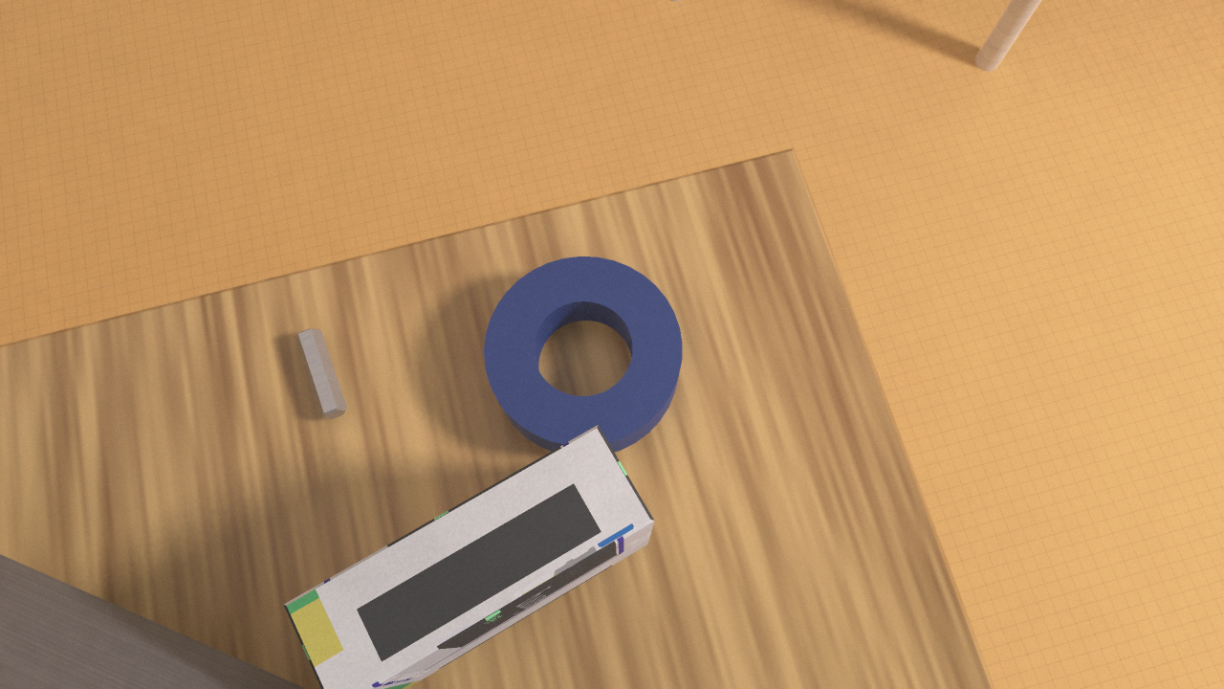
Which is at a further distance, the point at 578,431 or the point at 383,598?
the point at 578,431

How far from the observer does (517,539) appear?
0.752 ft

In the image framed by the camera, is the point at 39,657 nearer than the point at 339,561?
Yes

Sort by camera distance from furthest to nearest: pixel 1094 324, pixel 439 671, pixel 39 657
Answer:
1. pixel 1094 324
2. pixel 439 671
3. pixel 39 657

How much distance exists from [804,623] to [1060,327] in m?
0.81

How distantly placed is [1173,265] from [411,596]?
102.9 centimetres

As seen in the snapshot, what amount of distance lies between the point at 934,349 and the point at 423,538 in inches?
33.03

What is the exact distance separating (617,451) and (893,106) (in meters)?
0.88

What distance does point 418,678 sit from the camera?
0.27 meters

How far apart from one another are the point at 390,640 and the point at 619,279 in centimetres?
13.4

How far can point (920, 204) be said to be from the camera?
1022 millimetres

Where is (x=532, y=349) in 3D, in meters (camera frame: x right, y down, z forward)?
(-0.026, 0.002, 0.294)

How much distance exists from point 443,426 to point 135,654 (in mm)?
110

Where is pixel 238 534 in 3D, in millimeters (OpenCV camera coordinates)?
(-121, 62, 296)

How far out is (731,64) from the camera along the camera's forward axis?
1.08m

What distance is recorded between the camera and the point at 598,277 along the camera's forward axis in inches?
11.85

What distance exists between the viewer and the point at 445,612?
224 millimetres

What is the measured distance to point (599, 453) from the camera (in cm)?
23.6

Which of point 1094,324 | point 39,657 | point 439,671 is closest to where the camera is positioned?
point 39,657

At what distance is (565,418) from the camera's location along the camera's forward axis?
0.29 metres

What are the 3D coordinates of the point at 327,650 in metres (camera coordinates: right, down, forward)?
(-0.069, 0.074, 0.222)

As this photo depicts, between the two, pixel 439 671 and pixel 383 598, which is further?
pixel 439 671

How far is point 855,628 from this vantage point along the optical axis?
0.28 meters
